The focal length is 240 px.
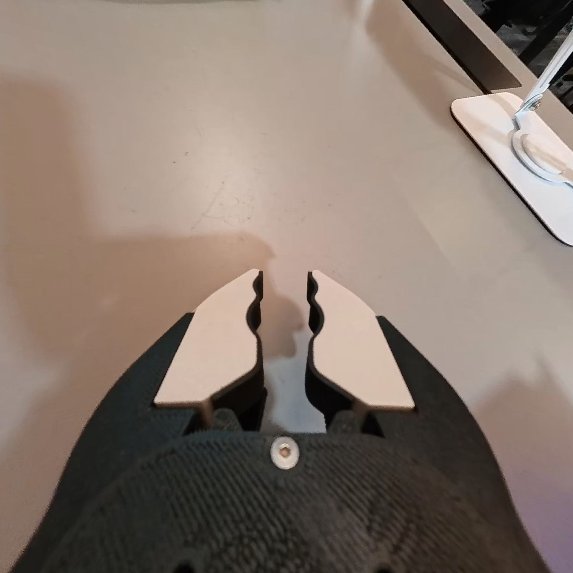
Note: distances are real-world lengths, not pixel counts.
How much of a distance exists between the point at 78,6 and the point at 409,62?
37.4 centimetres

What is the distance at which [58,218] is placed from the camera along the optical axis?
5.87 inches

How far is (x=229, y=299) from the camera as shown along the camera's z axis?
0.338ft

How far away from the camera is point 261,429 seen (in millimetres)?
136

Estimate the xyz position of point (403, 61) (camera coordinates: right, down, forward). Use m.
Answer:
(0.157, -0.301, 0.321)

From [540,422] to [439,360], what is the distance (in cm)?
8.8

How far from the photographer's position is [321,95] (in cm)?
25.5

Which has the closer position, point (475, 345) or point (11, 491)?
point (11, 491)

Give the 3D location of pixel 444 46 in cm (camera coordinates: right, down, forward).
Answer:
(24.5, -37.2, 37.3)

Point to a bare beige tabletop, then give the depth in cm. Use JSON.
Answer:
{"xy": [216, 124], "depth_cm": 20.7}

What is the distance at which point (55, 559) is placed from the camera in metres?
0.04

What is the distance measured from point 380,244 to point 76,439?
9.01 inches

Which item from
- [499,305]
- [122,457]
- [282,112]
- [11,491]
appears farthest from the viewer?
[282,112]

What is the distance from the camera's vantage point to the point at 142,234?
0.16m

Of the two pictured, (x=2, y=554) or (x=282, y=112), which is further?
(x=282, y=112)

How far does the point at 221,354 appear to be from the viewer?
3.04 inches

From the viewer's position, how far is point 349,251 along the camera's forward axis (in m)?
0.19

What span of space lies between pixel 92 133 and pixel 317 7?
346mm
